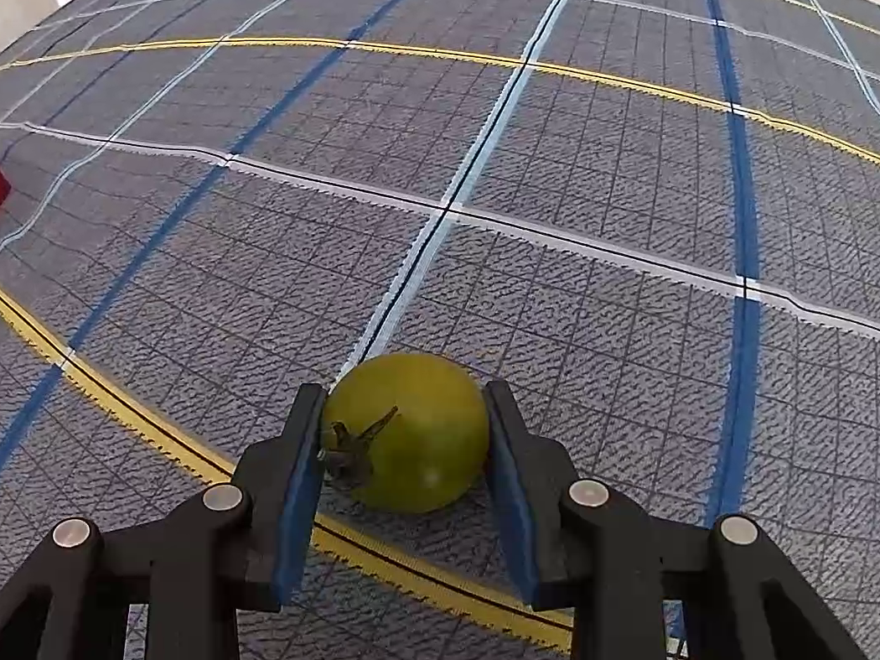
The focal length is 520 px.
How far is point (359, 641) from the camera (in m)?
0.094
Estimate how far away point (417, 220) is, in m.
0.174
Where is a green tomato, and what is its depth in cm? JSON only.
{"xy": [402, 421], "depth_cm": 9.5}
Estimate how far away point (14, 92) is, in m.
0.374
